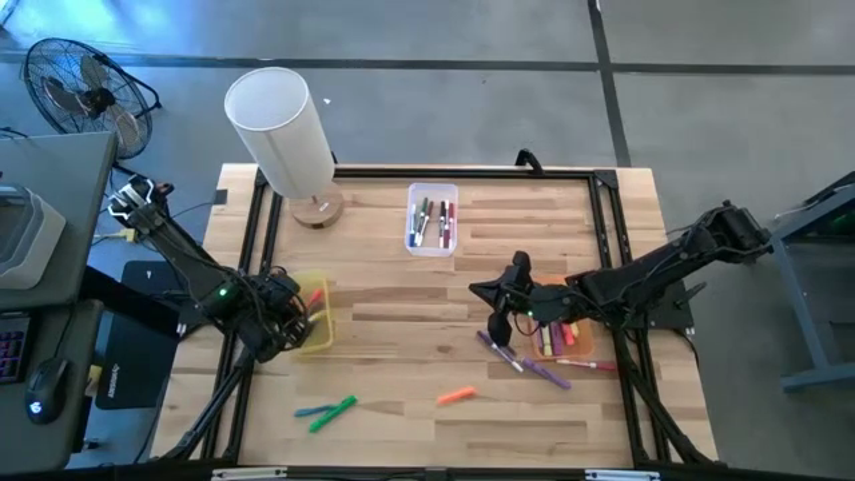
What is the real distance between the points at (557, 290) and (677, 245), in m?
0.207
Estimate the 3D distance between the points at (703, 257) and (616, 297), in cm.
14.4
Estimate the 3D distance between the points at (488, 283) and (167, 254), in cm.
57.3
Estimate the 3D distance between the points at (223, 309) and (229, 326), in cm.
3.6
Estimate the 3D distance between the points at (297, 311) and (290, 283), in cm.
7.3
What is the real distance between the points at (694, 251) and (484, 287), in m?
0.366
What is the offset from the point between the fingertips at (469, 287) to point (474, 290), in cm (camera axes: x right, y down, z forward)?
0.9, 0.3, -1.7
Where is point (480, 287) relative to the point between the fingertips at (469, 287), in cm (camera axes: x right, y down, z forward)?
2.0, -0.1, -1.3
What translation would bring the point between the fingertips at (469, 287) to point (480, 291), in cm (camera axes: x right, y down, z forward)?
1.9, 0.5, -2.6
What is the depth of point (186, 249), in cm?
70.9
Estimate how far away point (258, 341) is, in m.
0.713
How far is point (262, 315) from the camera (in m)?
0.764
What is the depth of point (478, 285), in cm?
85.7
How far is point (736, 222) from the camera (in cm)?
69.1
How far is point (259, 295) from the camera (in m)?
0.822
